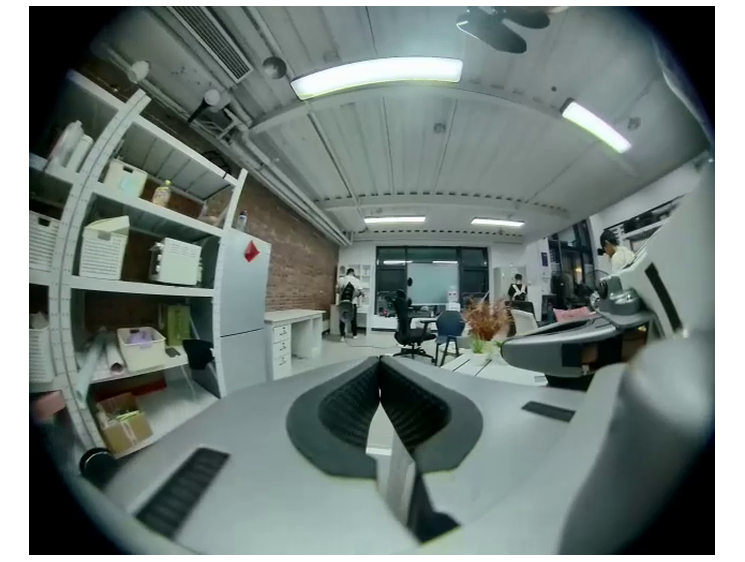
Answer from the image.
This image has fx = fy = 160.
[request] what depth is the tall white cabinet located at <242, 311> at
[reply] around 109cm
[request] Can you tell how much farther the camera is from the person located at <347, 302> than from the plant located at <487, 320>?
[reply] around 278cm
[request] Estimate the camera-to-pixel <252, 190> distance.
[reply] around 165cm
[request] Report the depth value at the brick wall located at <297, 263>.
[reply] around 276cm
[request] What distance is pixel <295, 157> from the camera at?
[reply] around 180cm
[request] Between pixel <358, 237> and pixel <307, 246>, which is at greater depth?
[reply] pixel <358, 237>
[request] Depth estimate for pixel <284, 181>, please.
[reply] around 176cm
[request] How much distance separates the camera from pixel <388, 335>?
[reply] around 383cm
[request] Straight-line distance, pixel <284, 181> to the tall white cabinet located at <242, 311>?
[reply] around 168cm
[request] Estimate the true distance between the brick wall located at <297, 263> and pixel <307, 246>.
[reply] around 48cm
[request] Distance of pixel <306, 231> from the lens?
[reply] around 300cm
